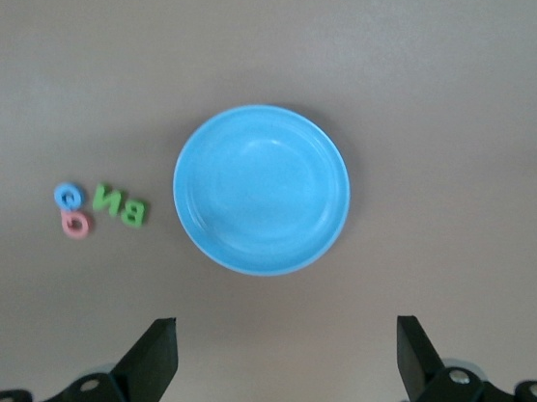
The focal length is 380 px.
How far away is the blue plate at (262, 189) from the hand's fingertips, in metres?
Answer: 0.286
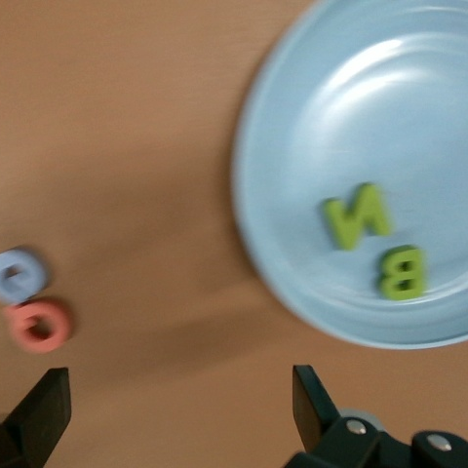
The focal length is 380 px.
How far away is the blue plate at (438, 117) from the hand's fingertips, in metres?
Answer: 0.186
